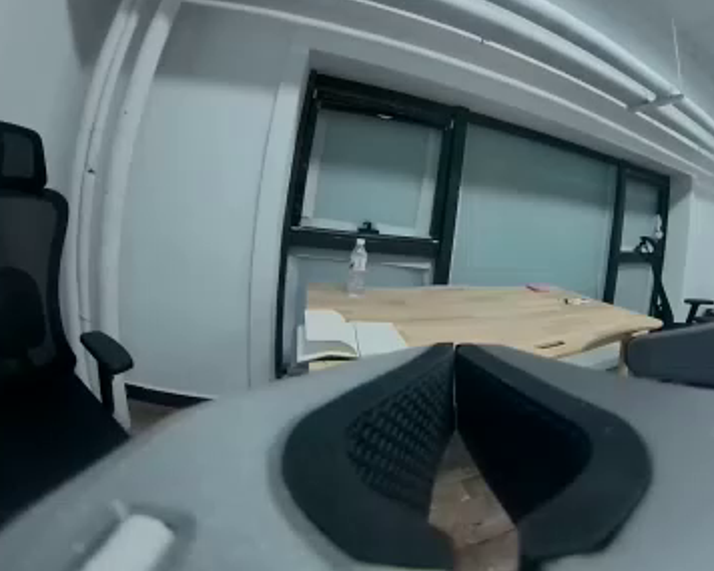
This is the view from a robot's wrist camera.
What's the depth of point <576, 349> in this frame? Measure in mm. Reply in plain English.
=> Measured from the camera, point <576, 349> is 810 millimeters away.
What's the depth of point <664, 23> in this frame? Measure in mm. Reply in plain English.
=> Measured from the camera, point <664, 23> is 1087 millimeters away.
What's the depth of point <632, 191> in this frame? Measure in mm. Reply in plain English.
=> Measured from the camera, point <632, 191> is 2012 millimeters away.
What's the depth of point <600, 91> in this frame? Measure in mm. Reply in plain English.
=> Measured from the camera, point <600, 91> is 1169 millimeters away.
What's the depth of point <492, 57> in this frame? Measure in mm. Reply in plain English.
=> Measured from the camera, point <492, 57> is 1209 millimeters away.
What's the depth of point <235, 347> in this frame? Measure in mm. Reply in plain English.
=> Measured from the camera, point <235, 347> is 1538 millimeters away.
